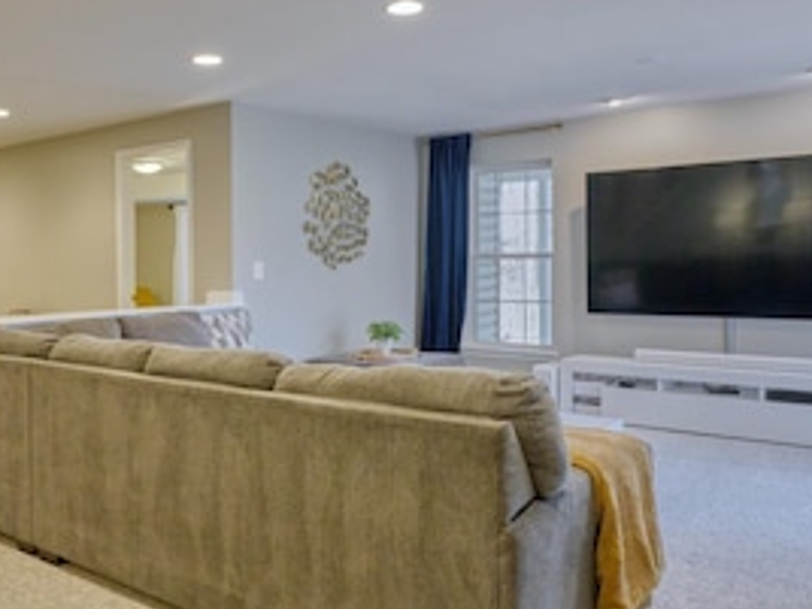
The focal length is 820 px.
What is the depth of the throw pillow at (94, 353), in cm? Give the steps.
Opposite edges: (50, 348), (147, 359)
True size ≈ 36.6 cm
Size in the image = √((147 − 50)² + (359 − 348)²) = 98 px
Depth = focal length × true size / size in the image = 820 × 36.6 / 98 = 306.2 cm
